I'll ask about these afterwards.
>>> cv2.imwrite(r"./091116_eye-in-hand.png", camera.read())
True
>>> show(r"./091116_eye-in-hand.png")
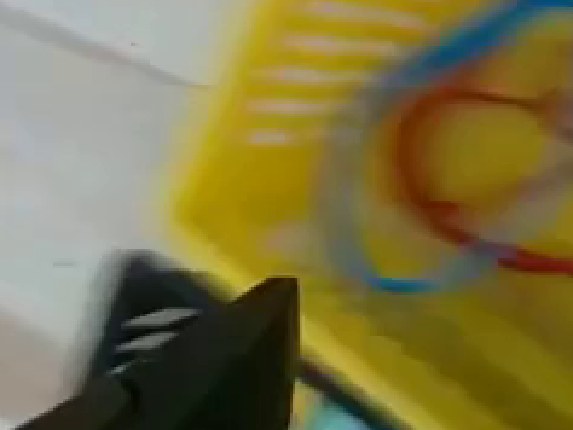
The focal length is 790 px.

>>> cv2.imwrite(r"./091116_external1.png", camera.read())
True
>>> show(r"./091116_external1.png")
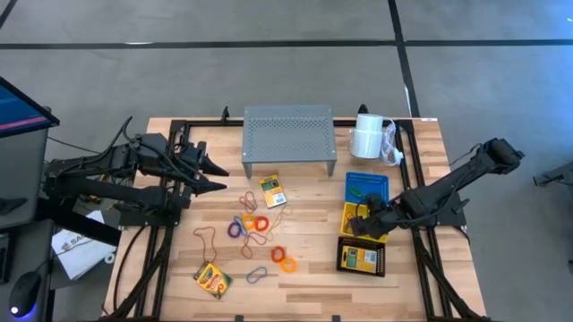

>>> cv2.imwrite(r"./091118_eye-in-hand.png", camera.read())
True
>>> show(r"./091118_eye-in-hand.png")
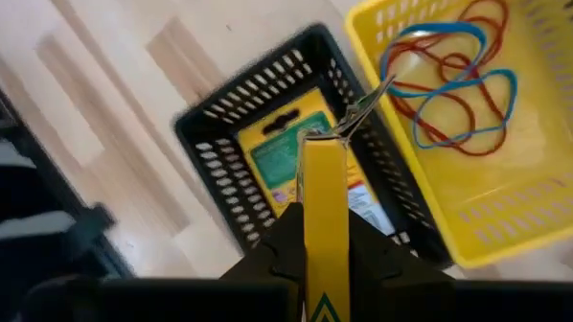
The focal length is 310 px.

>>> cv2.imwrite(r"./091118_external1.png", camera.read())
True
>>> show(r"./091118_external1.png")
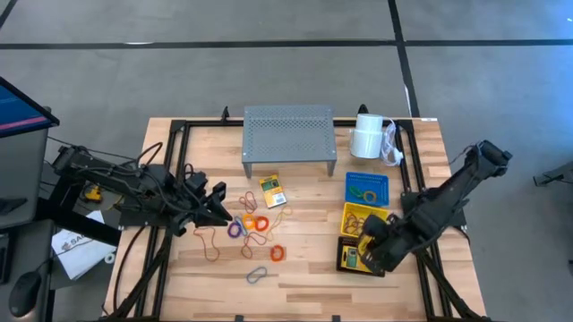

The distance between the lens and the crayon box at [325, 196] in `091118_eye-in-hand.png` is 7.2 centimeters.
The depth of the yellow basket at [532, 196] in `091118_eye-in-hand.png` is 18.7 centimeters.
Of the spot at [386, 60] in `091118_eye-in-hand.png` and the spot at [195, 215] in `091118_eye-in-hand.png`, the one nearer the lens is the spot at [386, 60] in `091118_eye-in-hand.png`.
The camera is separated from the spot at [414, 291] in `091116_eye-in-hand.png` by 16.6 centimeters.
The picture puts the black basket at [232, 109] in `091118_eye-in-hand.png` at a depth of 20.9 centimeters.
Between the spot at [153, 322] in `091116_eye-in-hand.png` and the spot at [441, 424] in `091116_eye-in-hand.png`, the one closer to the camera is the spot at [441, 424] in `091116_eye-in-hand.png`.
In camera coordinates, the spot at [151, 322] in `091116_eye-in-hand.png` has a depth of 17.1 centimeters.
